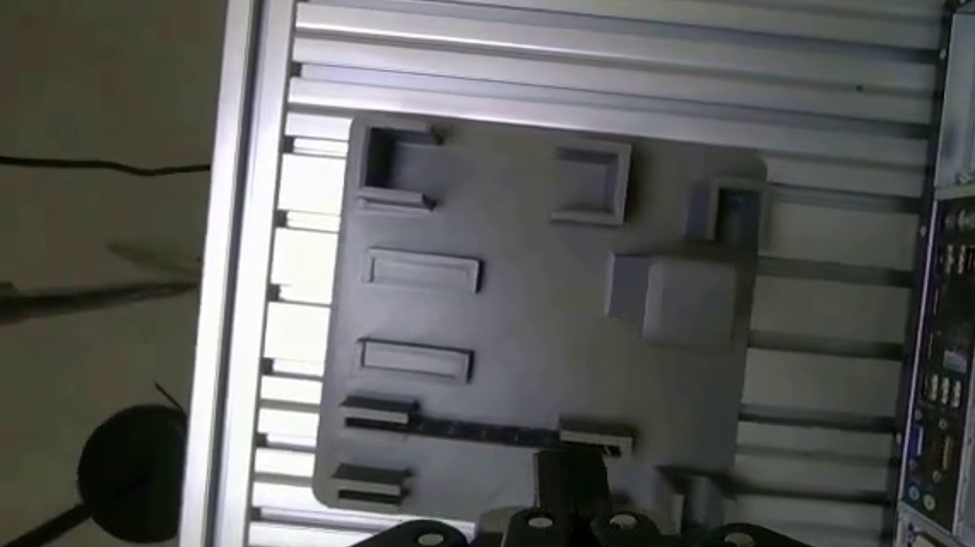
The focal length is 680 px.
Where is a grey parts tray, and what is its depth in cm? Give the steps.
Location: (548, 303)
Endpoints: (333, 307), (745, 349)
Apparent size = sqrt((745 - 333)**2 + (349 - 307)**2) = 414 px
Actual size ~ 21.5 cm
Distance = focal length * actual size / apparent size = 680 * 21.5 / 414 = 35.3 cm
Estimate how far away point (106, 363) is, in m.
1.165
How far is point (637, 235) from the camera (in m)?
0.349
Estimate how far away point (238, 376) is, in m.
0.358
